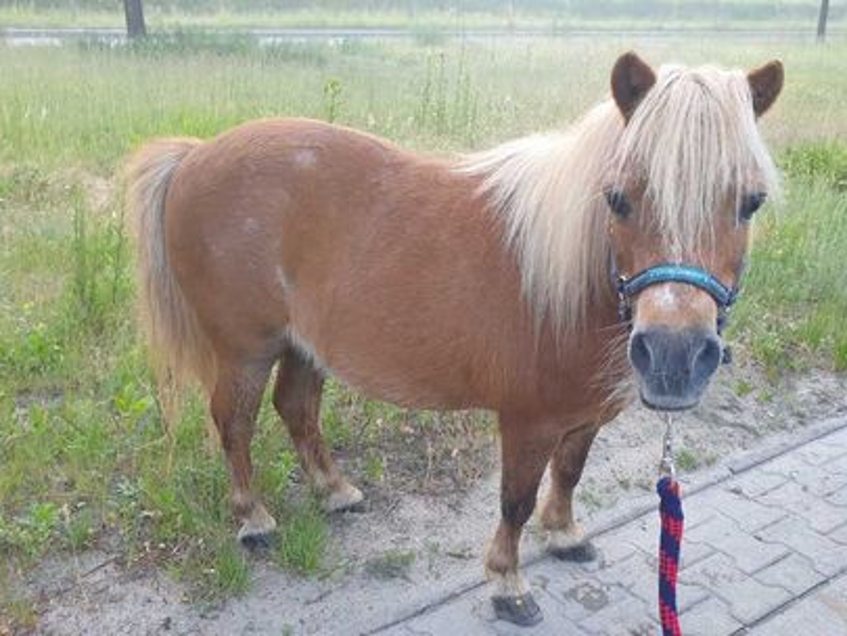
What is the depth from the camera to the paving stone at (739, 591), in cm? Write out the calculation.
Edges: (685, 614), (784, 587)
Real span across the view ≈ 36.4 cm
Apparent span = √((784 − 685)² + (614 − 587)²) = 103 px
Focal length ≈ 850 px
Depth = focal length × real span / apparent span = 850 × 36.4 / 103 = 300.4 cm
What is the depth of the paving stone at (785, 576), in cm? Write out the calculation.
Edges: (754, 575), (824, 577)
Real span across the view ≈ 25.4 cm
Apparent span = √((824 − 754)² + (577 − 575)²) = 70 px
Depth = focal length × real span / apparent span = 850 × 25.4 / 70 = 308.4 cm
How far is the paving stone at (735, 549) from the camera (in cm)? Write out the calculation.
Edges: (683, 544), (788, 552)
Real span across the view ≈ 39.9 cm
Apparent span = √((788 − 683)² + (552 − 544)²) = 105 px
Depth = focal length × real span / apparent span = 850 × 39.9 / 105 = 323.0 cm
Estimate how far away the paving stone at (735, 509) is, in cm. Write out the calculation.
Edges: (701, 500), (781, 519)
Real span across the view ≈ 33.3 cm
Apparent span = √((781 − 701)² + (519 − 500)²) = 82 px
Depth = focal length × real span / apparent span = 850 × 33.3 / 82 = 345.2 cm
